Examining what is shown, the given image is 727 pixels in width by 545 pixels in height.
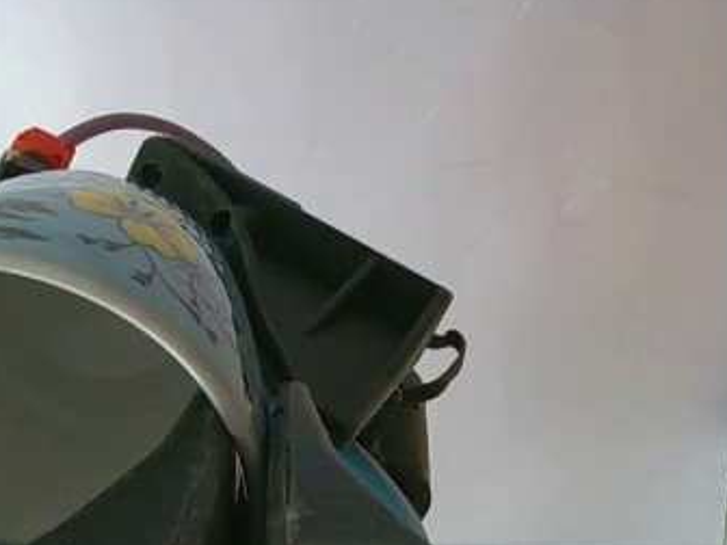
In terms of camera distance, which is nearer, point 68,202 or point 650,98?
point 68,202

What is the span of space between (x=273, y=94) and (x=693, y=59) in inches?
14.20

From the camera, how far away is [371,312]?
228 mm

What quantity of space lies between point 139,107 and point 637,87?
0.439 metres

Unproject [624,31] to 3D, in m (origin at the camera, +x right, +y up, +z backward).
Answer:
(0.219, 0.204, -0.735)

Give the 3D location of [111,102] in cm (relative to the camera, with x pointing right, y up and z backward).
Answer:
(-23.1, 15.5, -75.6)

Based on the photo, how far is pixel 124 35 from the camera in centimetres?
73.9

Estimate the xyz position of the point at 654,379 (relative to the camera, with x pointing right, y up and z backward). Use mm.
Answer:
(276, -102, -823)

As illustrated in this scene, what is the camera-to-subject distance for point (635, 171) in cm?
76.8

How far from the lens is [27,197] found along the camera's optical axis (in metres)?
0.130

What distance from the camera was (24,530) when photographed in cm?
15.8

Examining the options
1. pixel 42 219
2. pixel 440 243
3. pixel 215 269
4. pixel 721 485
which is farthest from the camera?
pixel 721 485

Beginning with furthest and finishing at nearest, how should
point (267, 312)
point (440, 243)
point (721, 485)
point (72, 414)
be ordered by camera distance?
point (721, 485) → point (440, 243) → point (267, 312) → point (72, 414)

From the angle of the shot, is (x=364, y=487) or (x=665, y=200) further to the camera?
(x=665, y=200)

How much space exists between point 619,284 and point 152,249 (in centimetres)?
72.0

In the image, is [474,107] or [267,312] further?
[474,107]

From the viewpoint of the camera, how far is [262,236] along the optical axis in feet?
0.770

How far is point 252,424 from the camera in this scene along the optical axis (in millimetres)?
120

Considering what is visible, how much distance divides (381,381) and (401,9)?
0.597m

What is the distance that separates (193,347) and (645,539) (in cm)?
85.9

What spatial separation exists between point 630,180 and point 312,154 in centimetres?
28.4

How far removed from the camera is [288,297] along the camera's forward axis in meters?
0.217

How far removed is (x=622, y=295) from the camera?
2.623 ft
